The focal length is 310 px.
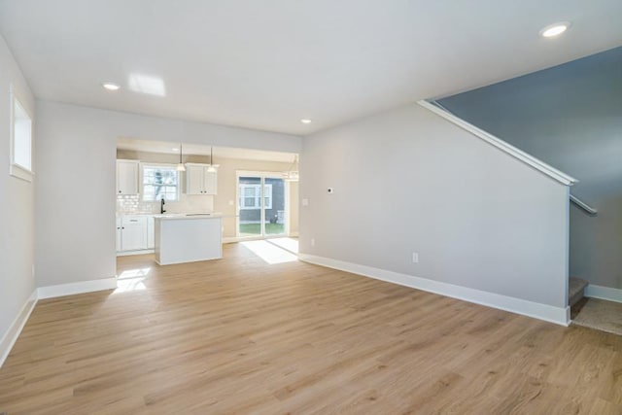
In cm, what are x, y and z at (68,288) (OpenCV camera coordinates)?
(-316, 105, 405)

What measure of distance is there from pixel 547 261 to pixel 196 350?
3422mm

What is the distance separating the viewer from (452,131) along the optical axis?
12.6ft

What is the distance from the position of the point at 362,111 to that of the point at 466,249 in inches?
92.6

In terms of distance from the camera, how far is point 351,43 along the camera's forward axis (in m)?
2.53

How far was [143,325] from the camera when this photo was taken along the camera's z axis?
3000 millimetres

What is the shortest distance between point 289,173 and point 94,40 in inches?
213

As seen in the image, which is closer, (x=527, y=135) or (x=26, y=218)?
(x=26, y=218)

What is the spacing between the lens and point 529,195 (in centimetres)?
325

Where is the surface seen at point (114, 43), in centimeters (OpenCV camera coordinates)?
(-158, -132, 250)

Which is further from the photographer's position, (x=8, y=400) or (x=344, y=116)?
(x=344, y=116)

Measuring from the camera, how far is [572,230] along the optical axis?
4176mm

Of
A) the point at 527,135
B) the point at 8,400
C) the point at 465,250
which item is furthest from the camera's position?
the point at 527,135

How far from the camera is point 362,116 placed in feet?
15.8

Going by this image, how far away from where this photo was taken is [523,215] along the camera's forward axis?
10.8 feet

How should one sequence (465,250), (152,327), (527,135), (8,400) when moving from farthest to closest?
(527,135), (465,250), (152,327), (8,400)

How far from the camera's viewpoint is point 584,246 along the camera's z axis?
4062 millimetres

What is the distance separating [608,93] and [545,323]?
3006 mm

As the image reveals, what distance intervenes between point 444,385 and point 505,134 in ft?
13.6

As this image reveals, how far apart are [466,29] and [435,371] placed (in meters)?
2.50

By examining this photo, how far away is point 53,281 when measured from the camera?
3.97 meters

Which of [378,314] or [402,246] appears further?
[402,246]

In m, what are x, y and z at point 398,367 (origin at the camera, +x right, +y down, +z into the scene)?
(0.63, 1.15, 2.23)
